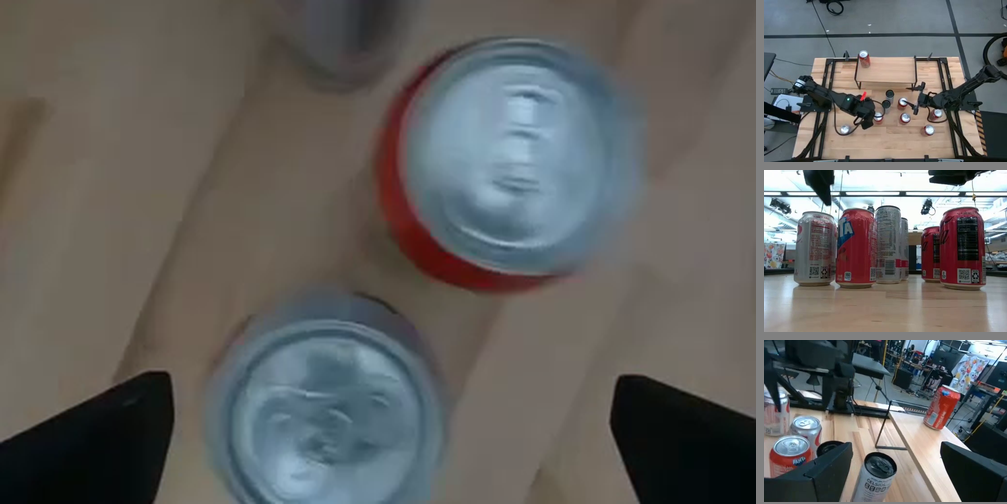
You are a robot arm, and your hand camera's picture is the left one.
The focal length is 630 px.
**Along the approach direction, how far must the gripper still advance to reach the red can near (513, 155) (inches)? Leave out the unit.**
2.2

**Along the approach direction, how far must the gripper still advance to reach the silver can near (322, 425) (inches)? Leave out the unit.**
1.3

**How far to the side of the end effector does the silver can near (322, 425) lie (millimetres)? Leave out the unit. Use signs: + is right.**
-15

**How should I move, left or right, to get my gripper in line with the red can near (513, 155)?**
right

